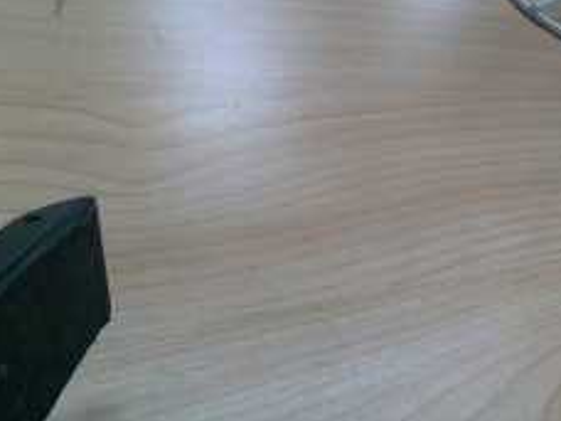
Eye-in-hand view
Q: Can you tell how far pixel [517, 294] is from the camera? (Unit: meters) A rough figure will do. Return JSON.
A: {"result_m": 0.15}
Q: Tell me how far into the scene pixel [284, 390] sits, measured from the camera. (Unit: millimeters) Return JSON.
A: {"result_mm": 121}
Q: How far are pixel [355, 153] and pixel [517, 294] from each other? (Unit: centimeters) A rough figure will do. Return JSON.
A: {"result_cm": 7}
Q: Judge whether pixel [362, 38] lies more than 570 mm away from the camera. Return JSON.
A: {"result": false}
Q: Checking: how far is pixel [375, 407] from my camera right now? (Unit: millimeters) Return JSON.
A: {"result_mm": 122}
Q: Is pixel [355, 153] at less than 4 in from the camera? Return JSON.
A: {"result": false}
